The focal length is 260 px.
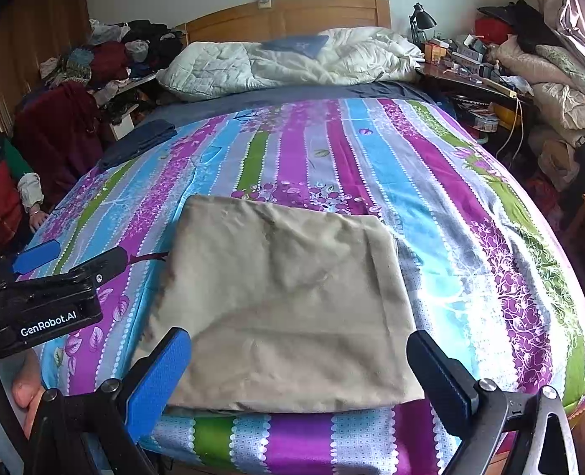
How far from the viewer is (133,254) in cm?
41.9

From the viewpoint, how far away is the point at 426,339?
0.299 feet

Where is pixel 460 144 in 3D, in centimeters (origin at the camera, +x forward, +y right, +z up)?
(58.2, 46.4, 27.1)

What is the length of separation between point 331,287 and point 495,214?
0.361 metres

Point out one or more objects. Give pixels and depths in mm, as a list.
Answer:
- pants (285,309): 287 mm
- bed (448,237): 363 mm

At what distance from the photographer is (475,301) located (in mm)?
279

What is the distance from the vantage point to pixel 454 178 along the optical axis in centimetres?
46.5

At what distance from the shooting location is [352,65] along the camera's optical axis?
3.213 feet

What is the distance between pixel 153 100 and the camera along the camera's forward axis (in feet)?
4.100

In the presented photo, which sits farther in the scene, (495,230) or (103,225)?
(103,225)

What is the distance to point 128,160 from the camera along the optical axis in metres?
0.745

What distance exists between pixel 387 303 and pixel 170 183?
552 mm

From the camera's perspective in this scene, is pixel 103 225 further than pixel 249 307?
Yes

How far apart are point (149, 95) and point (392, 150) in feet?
4.732

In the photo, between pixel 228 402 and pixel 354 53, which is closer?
pixel 228 402

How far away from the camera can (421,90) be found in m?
0.941

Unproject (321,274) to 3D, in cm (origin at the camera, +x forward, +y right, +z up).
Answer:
(31.0, 3.4, -4.4)

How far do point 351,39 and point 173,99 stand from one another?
100.5 cm
